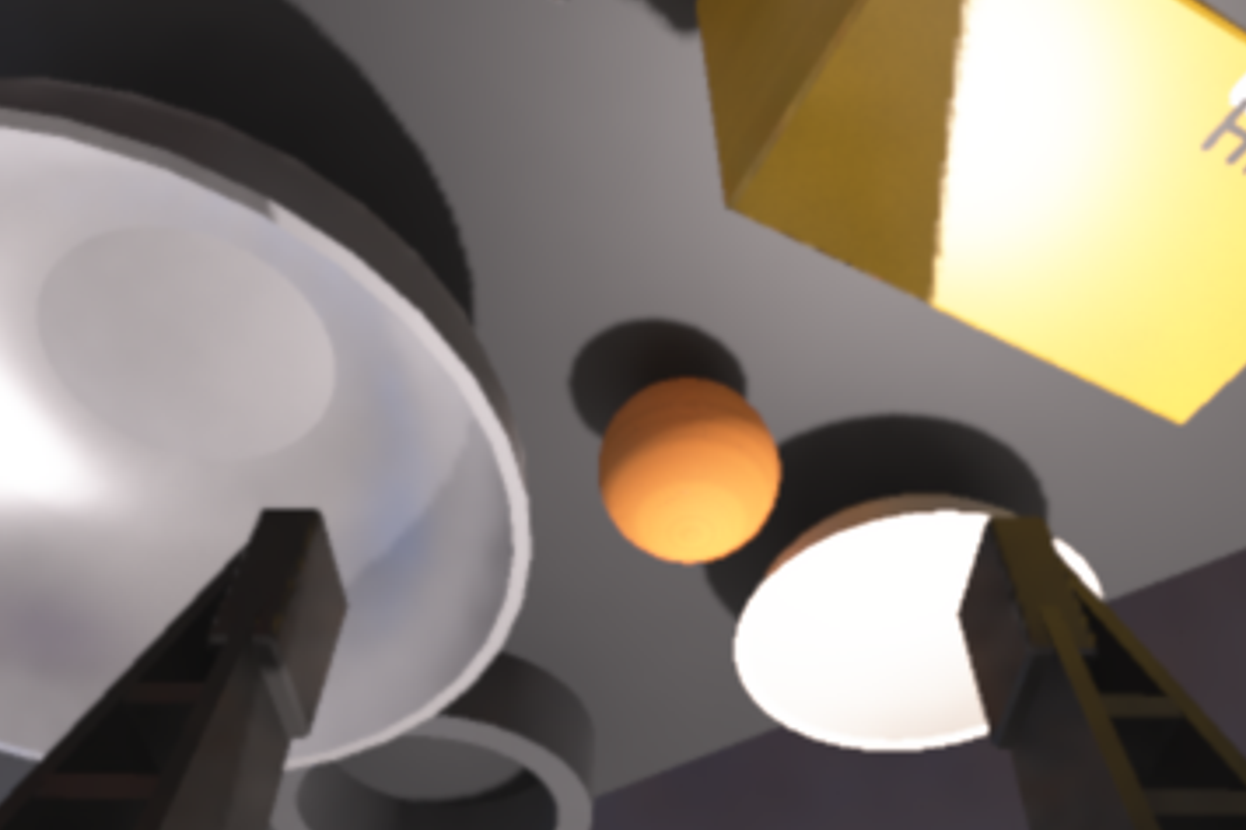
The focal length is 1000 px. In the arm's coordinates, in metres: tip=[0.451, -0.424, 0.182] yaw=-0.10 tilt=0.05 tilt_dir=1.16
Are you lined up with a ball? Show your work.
Ball: pixel (687, 471)
Spot straight below the gripper: (648, 168)
Gap right in the picture ≈ 0.008 m
Gap up in the picture ≈ -0.050 m
Picture right, in the arm's axes = (cos(yaw), sin(yaw)) = (cos(-0.10), sin(-0.10)) = (0.995, -0.100)
Picture up, in the arm's axes = (-sin(yaw), cos(yaw)) = (0.100, 0.995)
Move = gap right * picture right + gap up * picture up = 0.008 * (0.995, -0.100) + (-0.050) * (0.100, 0.995) = (0.003, -0.051) m
Goal = tip + move = (0.451, -0.424) + (0.003, -0.051) = (0.454, -0.475) m
Distance to move = sqrt(0.003^2 + (-0.051)^2) = 0.051 m
Lined up (within 0.02 m)? 0.051 >= 0.02, so no
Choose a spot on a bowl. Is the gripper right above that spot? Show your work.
Bowl: pixel (64, 404)
Spot straight below the gripper: (648, 168)
Gap right in the picture ≈ -0.134 m
Gap up in the picture ≈ -0.058 m
Picture right, in the arm's axes = (cos(yaw), sin(yaw)) = (cos(-0.10), sin(-0.10)) = (0.995, -0.100)
Picture up, in the arm's axes = (-sin(yaw), cos(yaw)) = (0.100, 0.995)
Move = gap right * picture right + gap up * picture up = -0.134 * (0.995, -0.100) + (-0.058) * (0.100, 0.995) = (-0.139, -0.044) m
Goal = tip + move = (0.451, -0.424) + (-0.139, -0.044) = (0.312, -0.468) m
Distance to move = sqrt((-0.139)^2 + (-0.044)^2) = 0.146 m
Lined up (within 0.02 m)? 0.146 >= 0.02, so no
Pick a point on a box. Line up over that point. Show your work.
Box: pixel (1027, 113)
Spot straight below the gripper: (648, 168)
Gap right in the picture ≈ 0.042 m
Gap up in the picture ≈ 0.045 m
Picture right, in the arm's axes = (cos(yaw), sin(yaw)) = (cos(-0.10), sin(-0.10)) = (0.995, -0.100)
Picture up, in the arm's axes = (-sin(yaw), cos(yaw)) = (0.100, 0.995)
Move = gap right * picture right + gap up * picture up = 0.042 * (0.995, -0.100) + 0.045 * (0.100, 0.995) = (0.046, 0.041) m
Goal = tip + move = (0.451, -0.424) + (0.046, 0.041) = (0.497, -0.383) m
Distance to move = sqrt(0.046^2 + 0.041^2) = 0.062 m
Lined up already (within 0.02 m)? 0.062 >= 0.02, so no
